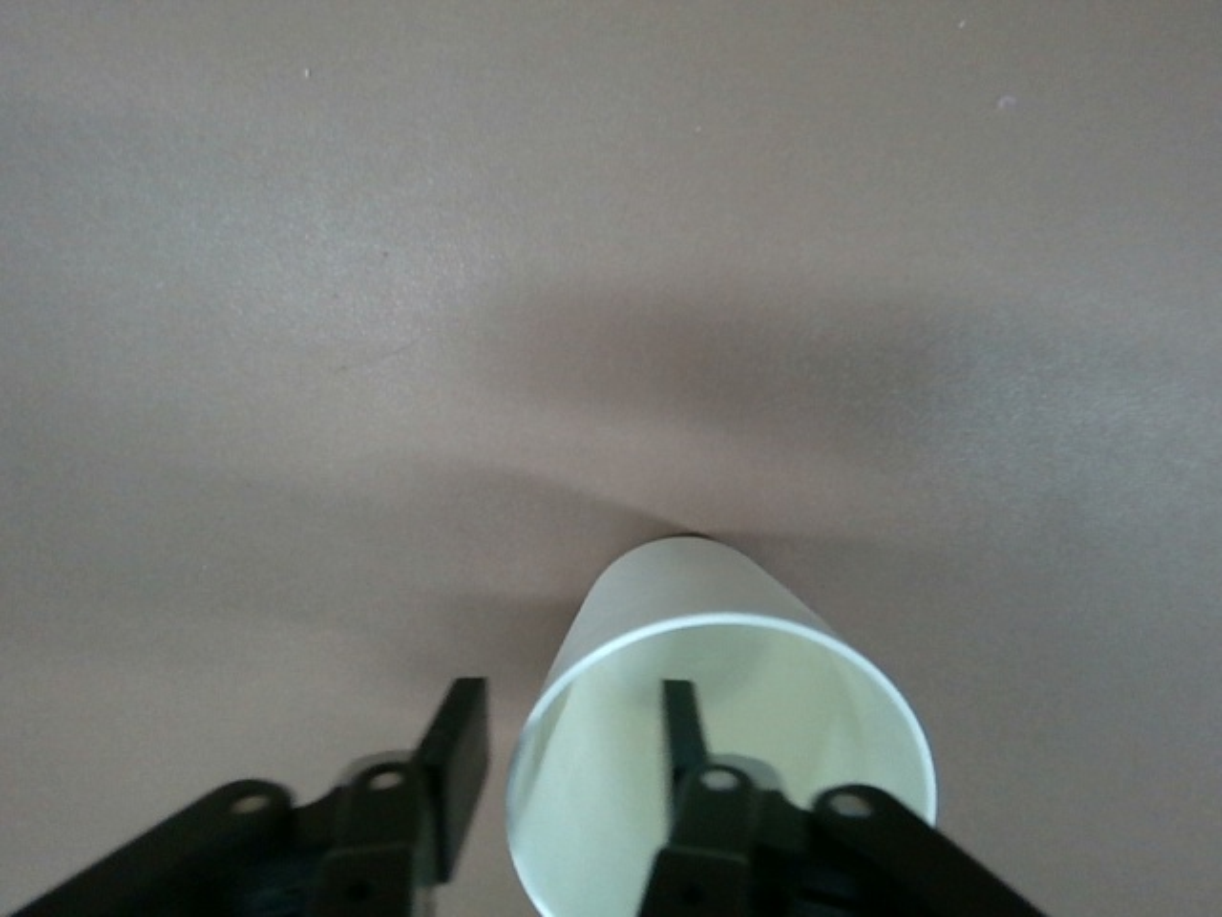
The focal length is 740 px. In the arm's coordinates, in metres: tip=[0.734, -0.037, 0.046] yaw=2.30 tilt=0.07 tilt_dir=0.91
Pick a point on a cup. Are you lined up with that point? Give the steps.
Cup: at (684, 610)
Spot straight below the gripper: (573, 715)
Error right in the picture ≈ 0.023 m
Error up in the picture ≈ 0.041 m
Picture right, in the arm's axes = (cos(yaw), sin(yaw)) = (cos(2.30), sin(2.30)) = (-0.666, 0.746)
Picture up, in the arm's axes = (-sin(yaw), cos(yaw)) = (-0.746, -0.666)
Move = error right · picture right + error up · picture up = 0.023 · (-0.666, 0.746) + 0.041 · (-0.746, -0.666) = (-0.046, -0.010) m
Target = tip + move = (0.734, -0.037) + (-0.046, -0.010) = (0.688, -0.047) m
Length of the move = √((-0.046)² + (-0.010)²) = 0.047 m
Lined up (within 0.02 m)? 0.047 ≥ 0.02, so no
